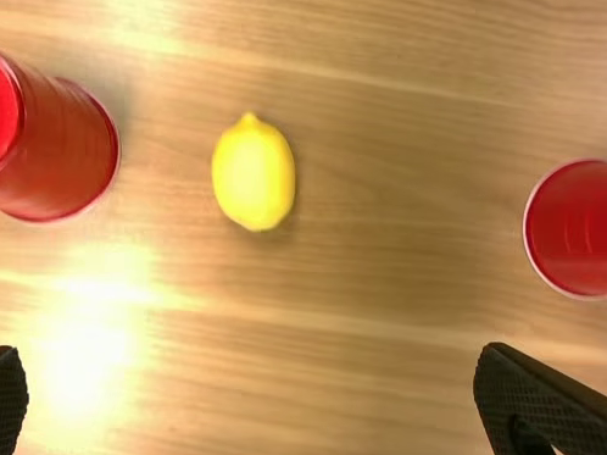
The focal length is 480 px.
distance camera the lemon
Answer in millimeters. 267 mm.
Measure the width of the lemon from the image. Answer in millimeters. 49 mm.
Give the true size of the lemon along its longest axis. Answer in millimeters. 68 mm.
